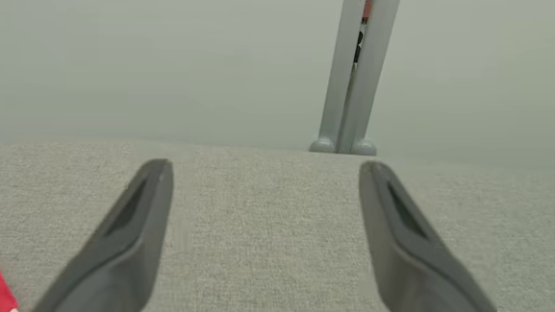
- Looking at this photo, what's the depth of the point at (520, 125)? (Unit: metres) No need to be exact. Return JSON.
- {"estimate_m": 0.79}
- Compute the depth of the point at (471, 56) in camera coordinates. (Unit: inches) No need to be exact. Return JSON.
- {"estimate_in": 28}
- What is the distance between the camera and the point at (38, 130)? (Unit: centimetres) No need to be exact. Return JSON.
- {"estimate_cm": 71}
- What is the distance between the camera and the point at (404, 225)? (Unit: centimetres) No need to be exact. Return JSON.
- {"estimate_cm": 9}
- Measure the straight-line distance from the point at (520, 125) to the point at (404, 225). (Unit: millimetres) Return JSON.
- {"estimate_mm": 799}
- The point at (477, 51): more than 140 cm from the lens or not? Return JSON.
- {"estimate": false}
